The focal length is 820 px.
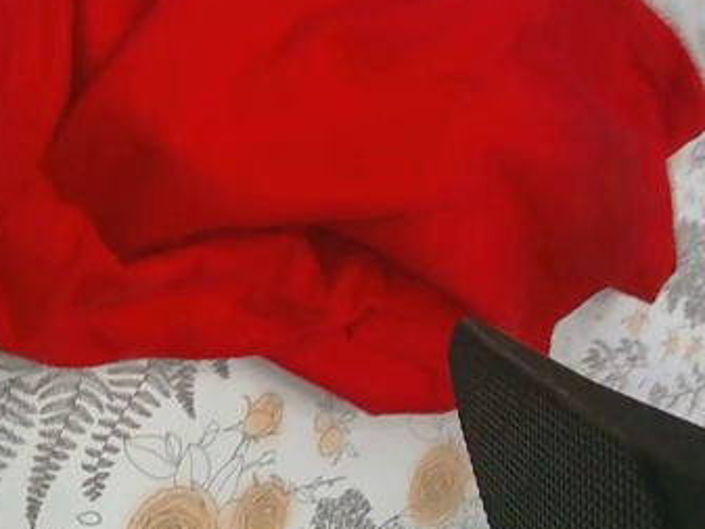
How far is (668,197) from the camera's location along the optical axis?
0.44m

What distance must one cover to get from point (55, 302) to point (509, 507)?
0.14 meters

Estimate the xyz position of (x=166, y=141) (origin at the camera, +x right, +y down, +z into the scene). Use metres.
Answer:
(-0.051, -0.034, 0.219)

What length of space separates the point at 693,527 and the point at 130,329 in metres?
0.20

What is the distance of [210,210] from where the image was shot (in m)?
0.23

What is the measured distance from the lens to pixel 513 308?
1.190ft

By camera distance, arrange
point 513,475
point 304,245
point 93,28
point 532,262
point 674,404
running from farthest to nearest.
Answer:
point 674,404 → point 532,262 → point 304,245 → point 93,28 → point 513,475

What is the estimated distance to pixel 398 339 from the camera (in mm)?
328

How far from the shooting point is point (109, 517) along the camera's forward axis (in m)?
0.27

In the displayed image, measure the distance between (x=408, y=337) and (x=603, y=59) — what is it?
195mm

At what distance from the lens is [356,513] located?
359 mm

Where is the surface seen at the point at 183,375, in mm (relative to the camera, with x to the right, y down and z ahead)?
(-60, 39, 288)

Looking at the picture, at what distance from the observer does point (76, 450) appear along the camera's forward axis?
0.858 feet

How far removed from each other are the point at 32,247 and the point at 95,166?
29 mm

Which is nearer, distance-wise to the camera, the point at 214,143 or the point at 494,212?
the point at 214,143

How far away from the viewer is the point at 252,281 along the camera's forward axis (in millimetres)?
274

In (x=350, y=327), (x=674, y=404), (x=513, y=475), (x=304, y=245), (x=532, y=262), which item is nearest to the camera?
(x=513, y=475)

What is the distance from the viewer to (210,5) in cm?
23.0

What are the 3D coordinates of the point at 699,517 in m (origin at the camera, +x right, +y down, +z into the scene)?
(0.029, 0.022, 0.077)

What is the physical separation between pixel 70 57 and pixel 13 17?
2.1cm

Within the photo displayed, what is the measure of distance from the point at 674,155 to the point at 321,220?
335mm

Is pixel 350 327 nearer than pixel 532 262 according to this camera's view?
Yes

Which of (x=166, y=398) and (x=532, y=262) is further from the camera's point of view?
(x=532, y=262)
